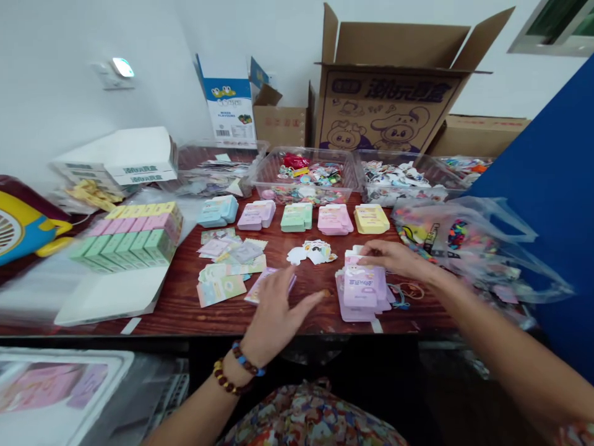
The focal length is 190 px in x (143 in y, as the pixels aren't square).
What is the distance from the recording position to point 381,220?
56.7 cm

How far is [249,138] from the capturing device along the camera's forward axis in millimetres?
1044

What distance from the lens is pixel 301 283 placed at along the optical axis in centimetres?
43.9

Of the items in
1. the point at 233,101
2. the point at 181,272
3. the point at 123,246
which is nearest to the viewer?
the point at 123,246

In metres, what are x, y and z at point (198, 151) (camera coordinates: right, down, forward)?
(-0.442, -0.427, 0.899)

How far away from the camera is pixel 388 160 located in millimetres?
952

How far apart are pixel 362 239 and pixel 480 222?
0.896 feet

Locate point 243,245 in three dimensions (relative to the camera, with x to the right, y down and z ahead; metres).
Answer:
(-0.142, 0.079, 0.530)

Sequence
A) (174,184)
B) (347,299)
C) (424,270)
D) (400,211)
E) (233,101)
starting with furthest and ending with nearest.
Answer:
(233,101)
(174,184)
(400,211)
(347,299)
(424,270)

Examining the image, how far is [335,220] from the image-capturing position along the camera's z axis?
1.811 feet

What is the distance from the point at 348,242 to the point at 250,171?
443 millimetres

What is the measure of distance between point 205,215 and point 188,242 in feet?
0.352

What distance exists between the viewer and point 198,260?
493 mm

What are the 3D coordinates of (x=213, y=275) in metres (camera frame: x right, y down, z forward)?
(-0.188, 0.157, 0.453)

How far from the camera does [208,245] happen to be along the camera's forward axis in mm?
532

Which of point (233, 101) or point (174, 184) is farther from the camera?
point (233, 101)

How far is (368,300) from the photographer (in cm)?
35.8

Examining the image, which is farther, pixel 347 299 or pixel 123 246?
pixel 123 246

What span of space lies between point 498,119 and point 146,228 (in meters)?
1.475

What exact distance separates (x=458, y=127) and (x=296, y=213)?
966 mm

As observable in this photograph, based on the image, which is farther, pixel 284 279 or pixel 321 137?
pixel 321 137

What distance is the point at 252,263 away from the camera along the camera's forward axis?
0.477 metres

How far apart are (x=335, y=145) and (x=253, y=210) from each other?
0.696 meters
